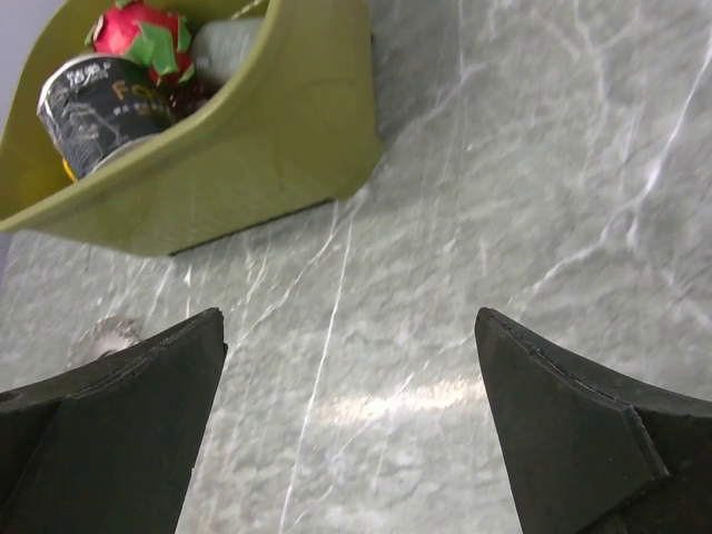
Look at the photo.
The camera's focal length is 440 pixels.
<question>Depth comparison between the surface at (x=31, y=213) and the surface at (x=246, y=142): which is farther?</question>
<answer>surface at (x=31, y=213)</answer>
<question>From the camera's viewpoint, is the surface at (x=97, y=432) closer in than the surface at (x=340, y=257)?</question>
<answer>yes</answer>
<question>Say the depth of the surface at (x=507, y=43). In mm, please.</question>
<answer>364</answer>
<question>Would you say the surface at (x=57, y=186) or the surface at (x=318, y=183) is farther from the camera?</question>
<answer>surface at (x=57, y=186)</answer>
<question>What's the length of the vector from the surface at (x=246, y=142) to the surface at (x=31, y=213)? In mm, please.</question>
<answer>205</answer>
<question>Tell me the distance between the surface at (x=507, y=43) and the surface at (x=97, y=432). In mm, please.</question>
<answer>396</answer>
